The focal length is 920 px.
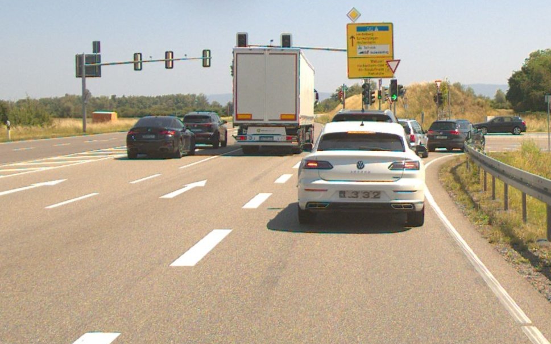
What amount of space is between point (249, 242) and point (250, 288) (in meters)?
3.05

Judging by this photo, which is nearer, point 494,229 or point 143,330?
point 143,330

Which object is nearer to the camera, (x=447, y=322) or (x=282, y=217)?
(x=447, y=322)

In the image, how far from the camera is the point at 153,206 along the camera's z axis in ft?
52.0

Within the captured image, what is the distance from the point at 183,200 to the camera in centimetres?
1701

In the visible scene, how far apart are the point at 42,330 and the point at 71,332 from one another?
9.3 inches

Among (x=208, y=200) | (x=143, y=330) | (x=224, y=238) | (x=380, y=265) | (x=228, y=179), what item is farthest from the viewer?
(x=228, y=179)

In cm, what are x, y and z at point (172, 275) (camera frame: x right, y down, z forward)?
(-100, 96, 922)

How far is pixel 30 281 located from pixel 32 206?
7560 mm

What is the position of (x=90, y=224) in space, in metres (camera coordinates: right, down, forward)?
(-2.60, 0.70, 13.39)

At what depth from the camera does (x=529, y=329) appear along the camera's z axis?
6.56 m

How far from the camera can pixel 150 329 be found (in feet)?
22.3

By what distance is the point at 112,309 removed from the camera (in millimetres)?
7470

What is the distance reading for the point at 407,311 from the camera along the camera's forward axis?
7135 mm

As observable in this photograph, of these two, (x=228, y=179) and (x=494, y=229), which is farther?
(x=228, y=179)

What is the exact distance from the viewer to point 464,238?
38.2 ft

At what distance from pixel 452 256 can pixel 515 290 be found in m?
2.08

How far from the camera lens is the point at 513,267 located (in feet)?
30.4

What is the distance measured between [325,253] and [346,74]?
137 feet

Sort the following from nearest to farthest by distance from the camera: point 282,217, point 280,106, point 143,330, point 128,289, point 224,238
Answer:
point 143,330 → point 128,289 → point 224,238 → point 282,217 → point 280,106

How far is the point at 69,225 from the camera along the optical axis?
13.4 metres

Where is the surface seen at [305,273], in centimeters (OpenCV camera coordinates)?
(30, 95, 916)

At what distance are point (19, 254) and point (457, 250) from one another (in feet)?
16.2
